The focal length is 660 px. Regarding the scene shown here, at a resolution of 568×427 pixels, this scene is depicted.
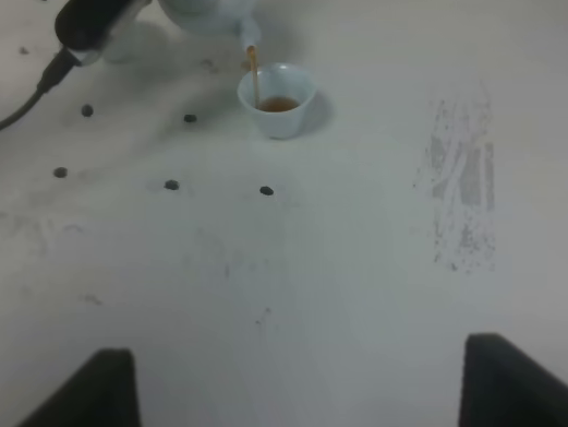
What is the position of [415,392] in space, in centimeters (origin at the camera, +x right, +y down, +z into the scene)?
(7.5, 10.2, 38.4)

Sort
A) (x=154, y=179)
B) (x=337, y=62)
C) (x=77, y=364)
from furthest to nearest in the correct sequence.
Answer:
(x=337, y=62) > (x=154, y=179) > (x=77, y=364)

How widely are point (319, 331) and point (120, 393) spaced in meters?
0.313

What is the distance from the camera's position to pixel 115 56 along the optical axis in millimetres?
596

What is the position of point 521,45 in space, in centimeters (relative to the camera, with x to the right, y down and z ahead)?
(20.8, -14.7, 58.9)

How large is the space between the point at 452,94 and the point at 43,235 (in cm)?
34.1

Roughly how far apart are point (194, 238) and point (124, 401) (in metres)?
0.359

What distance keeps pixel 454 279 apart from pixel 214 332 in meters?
0.158

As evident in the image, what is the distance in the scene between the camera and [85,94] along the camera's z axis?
0.576 meters

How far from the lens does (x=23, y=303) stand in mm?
438

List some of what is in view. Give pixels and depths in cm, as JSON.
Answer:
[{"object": "thin brown stream", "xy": [253, 63], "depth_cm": 52.7}]

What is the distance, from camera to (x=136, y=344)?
413mm

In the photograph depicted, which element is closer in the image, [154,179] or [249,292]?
[249,292]

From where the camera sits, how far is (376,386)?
388 mm

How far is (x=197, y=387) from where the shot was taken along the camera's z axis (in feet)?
1.289

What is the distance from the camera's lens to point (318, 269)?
17.44 inches

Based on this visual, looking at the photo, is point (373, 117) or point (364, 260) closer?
point (364, 260)

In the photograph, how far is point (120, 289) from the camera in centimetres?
44.1
